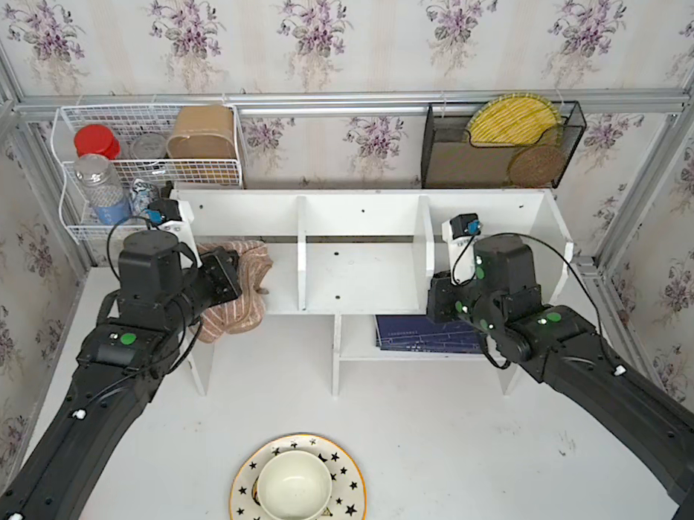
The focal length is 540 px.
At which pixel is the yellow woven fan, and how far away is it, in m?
(513, 118), 0.960 m
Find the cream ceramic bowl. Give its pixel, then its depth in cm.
(294, 486), 87.2 cm
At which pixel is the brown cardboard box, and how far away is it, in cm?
(203, 132), 88.5 cm
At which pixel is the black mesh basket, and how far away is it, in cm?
(448, 157), 98.4 cm
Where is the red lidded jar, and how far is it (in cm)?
(96, 138), 93.4 cm
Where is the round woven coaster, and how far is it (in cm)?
(540, 165), 98.9 cm
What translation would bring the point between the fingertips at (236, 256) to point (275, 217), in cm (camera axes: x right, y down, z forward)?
4.7, -7.2, 9.6
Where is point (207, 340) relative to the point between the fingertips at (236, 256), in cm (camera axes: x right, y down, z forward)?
-4.5, 12.0, 1.6
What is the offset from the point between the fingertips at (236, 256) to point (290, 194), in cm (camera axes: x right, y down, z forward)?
7.4, -9.9, 5.3
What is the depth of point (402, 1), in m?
0.87
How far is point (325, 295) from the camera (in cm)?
84.2
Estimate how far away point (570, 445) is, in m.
0.95
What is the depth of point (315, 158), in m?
1.09
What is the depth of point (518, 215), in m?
0.85
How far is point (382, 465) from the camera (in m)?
0.92
